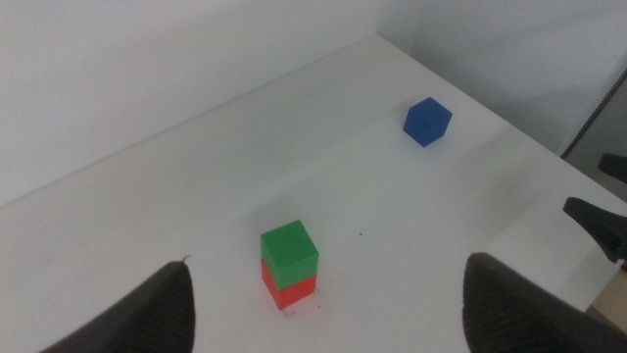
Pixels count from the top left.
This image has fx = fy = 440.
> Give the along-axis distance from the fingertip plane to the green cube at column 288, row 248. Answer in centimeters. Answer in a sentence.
In the gripper's forward direction, the gap from the tips to the green cube at column 288, row 248 measures 32.4 centimeters.
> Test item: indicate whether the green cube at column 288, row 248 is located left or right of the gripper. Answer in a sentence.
To line up with the green cube at column 288, row 248, the gripper must shift left.
